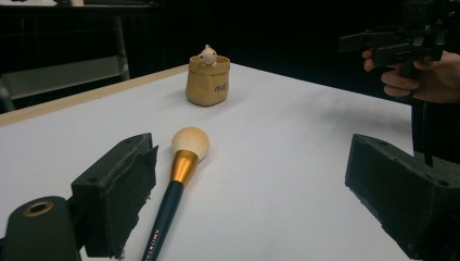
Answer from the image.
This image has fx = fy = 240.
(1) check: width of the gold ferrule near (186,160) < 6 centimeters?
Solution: Yes.
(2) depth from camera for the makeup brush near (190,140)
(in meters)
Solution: I'd say 0.28 meters.
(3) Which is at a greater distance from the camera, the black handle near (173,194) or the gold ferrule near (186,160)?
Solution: My answer is the gold ferrule.
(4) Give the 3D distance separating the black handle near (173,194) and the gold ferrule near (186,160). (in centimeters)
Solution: Just about 5 centimeters.
